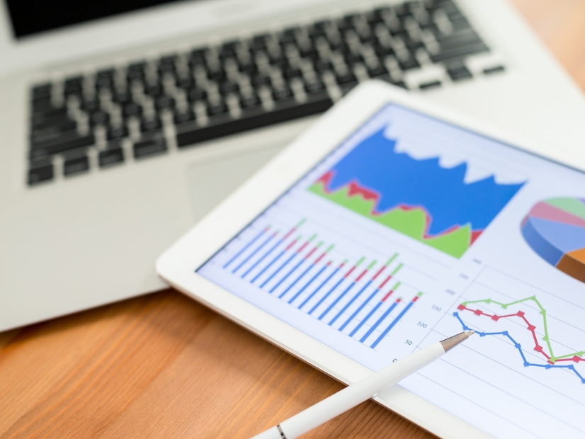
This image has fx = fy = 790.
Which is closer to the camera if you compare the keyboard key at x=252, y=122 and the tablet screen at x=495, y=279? the tablet screen
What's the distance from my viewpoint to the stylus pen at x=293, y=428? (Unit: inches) approximately 10.9 in
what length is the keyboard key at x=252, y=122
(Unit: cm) approximately 7.8 cm
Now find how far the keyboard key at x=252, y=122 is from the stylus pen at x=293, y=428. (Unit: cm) approximately 17.6 cm
